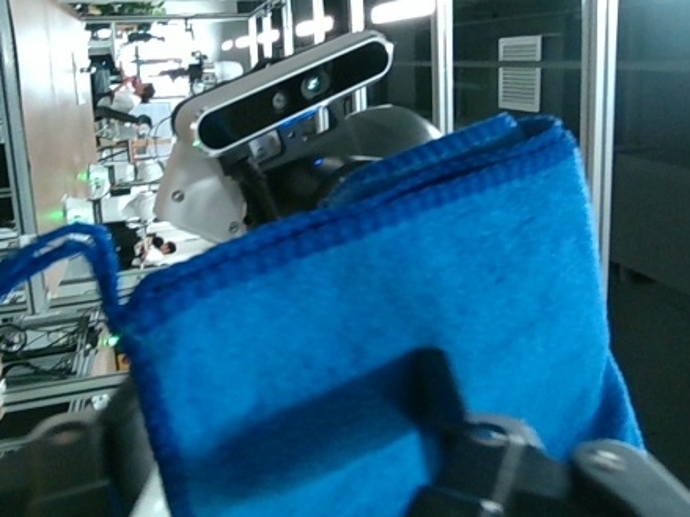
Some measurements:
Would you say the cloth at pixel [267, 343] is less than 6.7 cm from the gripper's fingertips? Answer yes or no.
yes
